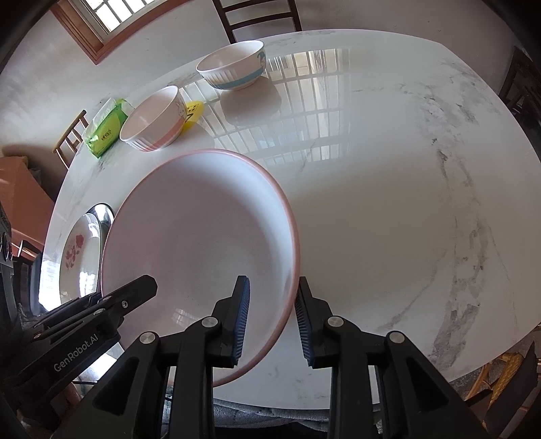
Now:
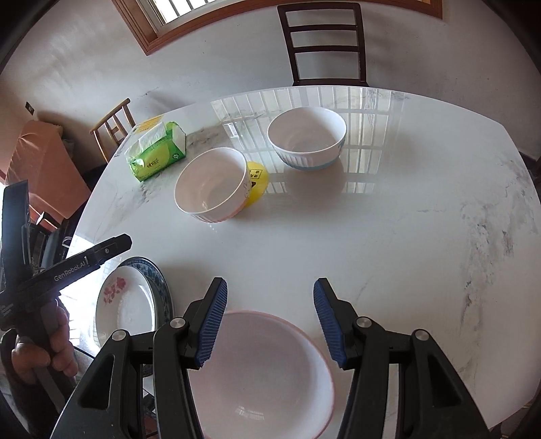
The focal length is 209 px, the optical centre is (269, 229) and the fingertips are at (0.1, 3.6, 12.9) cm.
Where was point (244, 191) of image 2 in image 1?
[177, 109]
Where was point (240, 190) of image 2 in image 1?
[172, 106]
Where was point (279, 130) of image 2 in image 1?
[207, 65]
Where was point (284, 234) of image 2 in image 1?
[218, 138]
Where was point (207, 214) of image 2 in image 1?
[145, 134]
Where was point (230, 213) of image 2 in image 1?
[166, 132]
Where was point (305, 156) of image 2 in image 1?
[228, 69]
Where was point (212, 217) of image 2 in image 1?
[150, 138]
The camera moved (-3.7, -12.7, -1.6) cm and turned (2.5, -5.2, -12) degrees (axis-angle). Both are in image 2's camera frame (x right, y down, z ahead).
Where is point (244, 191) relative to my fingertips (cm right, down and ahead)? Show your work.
Same point in image 1: (177, 109)
Lens distortion: too large to triangulate
Estimated depth ≈ 26.6 cm
Right of the camera ≈ -3.3 cm
Down from the camera ≈ -5.0 cm
Offset = (right, down, depth) − fingertips = (-3.3, -5.0, 26.6) − (0.1, 3.6, 12.9) = (-3.4, -8.6, 13.7) cm
Between the fingers? no
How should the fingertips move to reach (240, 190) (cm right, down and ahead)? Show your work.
Same point in image 1: (172, 106)
Lens distortion: too large to triangulate
Estimated depth ≈ 25.6 cm
Right of the camera ≈ -3.7 cm
Down from the camera ≈ -4.9 cm
Offset = (right, down, depth) − fingertips = (-3.7, -4.9, 25.6) − (0.1, 3.6, 12.9) = (-3.8, -8.5, 12.7) cm
Between the fingers? no
